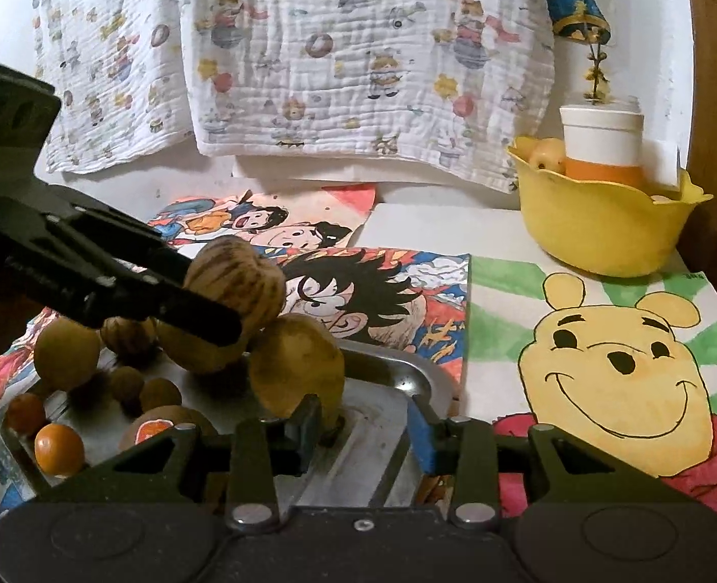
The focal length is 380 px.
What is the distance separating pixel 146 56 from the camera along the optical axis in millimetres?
448

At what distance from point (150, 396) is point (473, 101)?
41.7 cm

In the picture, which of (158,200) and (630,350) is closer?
(630,350)

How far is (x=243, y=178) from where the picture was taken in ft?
1.83

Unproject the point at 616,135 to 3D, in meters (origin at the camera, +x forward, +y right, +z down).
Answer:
(0.248, 0.216, -0.135)

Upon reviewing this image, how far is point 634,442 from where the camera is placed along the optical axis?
0.529 feet

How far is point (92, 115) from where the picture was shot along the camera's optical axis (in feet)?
1.79

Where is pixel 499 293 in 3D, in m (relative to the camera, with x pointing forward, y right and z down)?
(0.302, 0.117, 0.001)

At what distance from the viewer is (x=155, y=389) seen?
20.4cm

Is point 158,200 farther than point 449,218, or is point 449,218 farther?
point 158,200

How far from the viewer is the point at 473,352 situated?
24.1 cm

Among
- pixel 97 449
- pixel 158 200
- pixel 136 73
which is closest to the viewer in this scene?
pixel 97 449

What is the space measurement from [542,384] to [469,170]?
0.958 feet

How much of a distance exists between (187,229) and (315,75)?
27.5 cm

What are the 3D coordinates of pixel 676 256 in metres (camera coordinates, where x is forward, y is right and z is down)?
(0.307, 0.345, -0.045)

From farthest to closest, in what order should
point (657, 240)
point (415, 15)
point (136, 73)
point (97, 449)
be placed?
point (136, 73) → point (415, 15) → point (657, 240) → point (97, 449)

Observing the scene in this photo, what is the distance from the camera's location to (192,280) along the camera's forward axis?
0.17 m

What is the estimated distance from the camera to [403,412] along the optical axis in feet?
0.66

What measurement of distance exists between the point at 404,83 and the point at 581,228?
0.858 feet

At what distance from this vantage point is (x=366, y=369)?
229mm

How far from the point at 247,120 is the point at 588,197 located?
40.7cm

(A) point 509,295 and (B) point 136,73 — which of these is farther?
(B) point 136,73

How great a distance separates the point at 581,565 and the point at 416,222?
42.7 centimetres
